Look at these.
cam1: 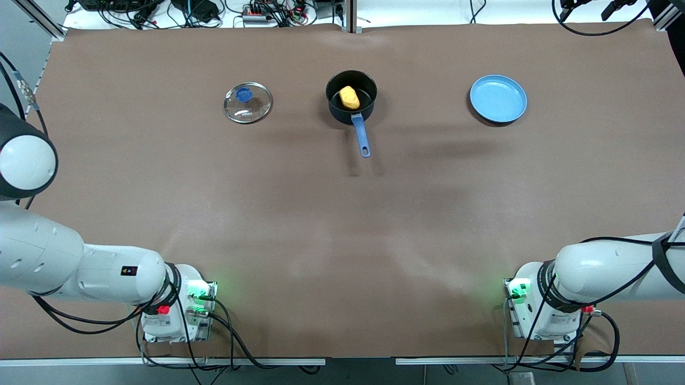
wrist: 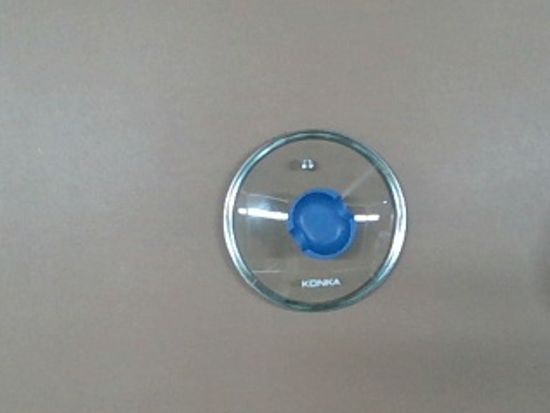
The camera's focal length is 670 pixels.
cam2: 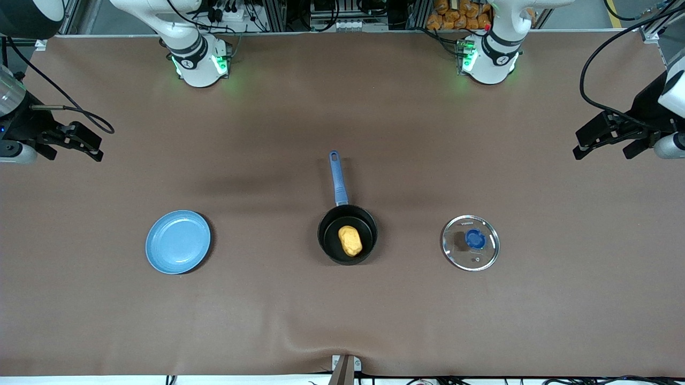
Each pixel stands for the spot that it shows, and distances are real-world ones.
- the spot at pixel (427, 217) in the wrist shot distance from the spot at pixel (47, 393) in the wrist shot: 40 cm
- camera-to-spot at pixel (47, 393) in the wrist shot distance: 63 cm
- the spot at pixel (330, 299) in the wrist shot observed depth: 65 cm
